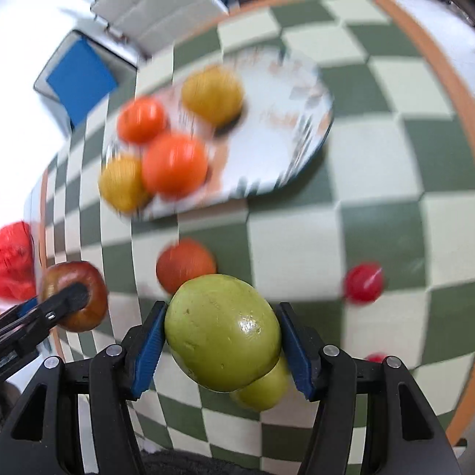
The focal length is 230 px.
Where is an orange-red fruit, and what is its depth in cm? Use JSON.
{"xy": [185, 263], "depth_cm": 18.3}
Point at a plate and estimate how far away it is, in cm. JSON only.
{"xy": [282, 146], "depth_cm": 17.5}
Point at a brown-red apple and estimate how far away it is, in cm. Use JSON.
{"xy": [94, 281], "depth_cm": 14.7}
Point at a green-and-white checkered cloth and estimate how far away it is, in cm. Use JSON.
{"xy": [388, 164], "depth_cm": 14.2}
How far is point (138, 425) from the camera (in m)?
0.310
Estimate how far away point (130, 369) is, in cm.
6.8
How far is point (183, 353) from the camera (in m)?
0.092
